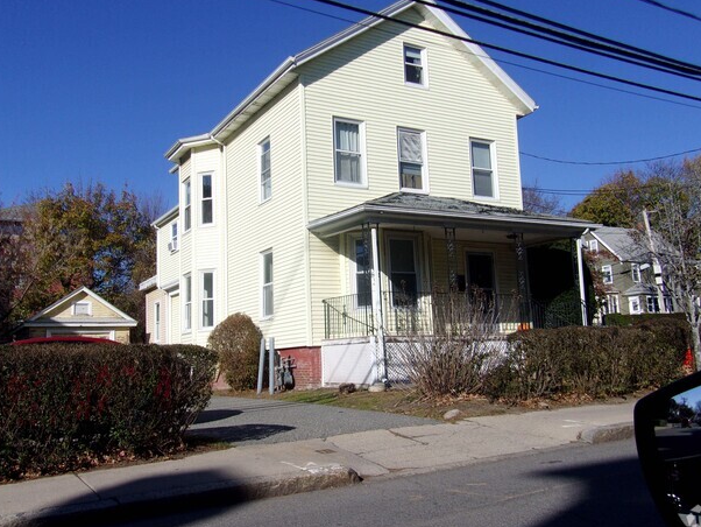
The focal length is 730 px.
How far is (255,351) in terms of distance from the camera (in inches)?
743

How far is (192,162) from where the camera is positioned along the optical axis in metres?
22.9

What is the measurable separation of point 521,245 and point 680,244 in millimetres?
4601

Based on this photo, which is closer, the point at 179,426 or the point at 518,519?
the point at 518,519

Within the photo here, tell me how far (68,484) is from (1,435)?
88cm

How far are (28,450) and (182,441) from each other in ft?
6.15

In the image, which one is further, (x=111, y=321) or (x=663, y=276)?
(x=111, y=321)

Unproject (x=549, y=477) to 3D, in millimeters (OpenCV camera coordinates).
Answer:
(2032, 2187, 7542)

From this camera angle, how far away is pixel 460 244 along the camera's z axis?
762 inches

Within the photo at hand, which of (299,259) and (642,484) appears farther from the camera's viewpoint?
(299,259)

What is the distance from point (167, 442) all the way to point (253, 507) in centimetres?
222

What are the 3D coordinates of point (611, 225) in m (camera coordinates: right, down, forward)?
(20.38, -2.95, 57.30)

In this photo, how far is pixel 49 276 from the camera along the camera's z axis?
36.7 meters

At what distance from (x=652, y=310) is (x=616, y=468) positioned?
46.4 meters

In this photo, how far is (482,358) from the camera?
12.5 metres

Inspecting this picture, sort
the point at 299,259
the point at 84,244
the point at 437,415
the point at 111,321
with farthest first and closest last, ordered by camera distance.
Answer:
the point at 84,244 > the point at 111,321 > the point at 299,259 > the point at 437,415

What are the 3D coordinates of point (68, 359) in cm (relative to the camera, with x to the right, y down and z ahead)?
(-306, 104, 794)

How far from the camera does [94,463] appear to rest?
8.13 metres

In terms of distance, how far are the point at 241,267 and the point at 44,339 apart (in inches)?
365

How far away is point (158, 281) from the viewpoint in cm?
2745

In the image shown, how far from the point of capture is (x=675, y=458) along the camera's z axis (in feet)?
8.75

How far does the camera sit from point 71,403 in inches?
309

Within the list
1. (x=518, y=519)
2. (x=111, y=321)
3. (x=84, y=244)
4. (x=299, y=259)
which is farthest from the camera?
(x=84, y=244)
